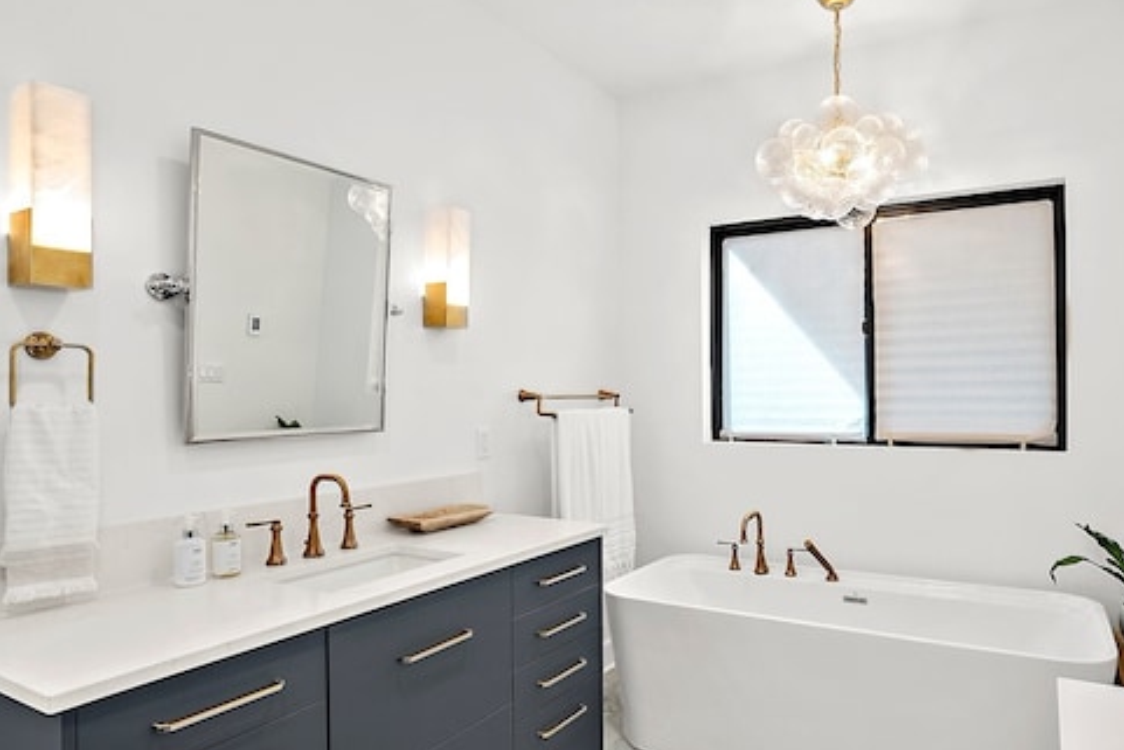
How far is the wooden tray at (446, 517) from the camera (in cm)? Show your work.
Opposite edges: (393, 527), (490, 508)
Real size ≈ 32.1 cm
Size in pixels = √((490 - 393)² + (527 - 508)²) = 99 px
Focal length ≈ 780 px
Depth = focal length · real size / size in pixels = 780 · 32.1 / 99 = 252.9 cm
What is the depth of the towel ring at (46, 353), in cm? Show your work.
Opposite edges: (7, 369), (95, 369)
Real size ≈ 18.6 cm
Size in pixels = 95 - 7 = 88 px
Depth = focal length · real size / size in pixels = 780 · 18.6 / 88 = 164.9 cm
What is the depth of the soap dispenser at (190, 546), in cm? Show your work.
Opposite edges: (191, 514), (191, 586)
Real size ≈ 17.2 cm
Size in pixels = 586 - 514 = 72 px
Depth = focal length · real size / size in pixels = 780 · 17.2 / 72 = 186.3 cm
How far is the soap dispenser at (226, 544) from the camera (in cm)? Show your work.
Opposite edges: (226, 511), (226, 578)
Real size ≈ 16.6 cm
Size in pixels = 578 - 511 = 67 px
Depth = focal length · real size / size in pixels = 780 · 16.6 / 67 = 193.3 cm
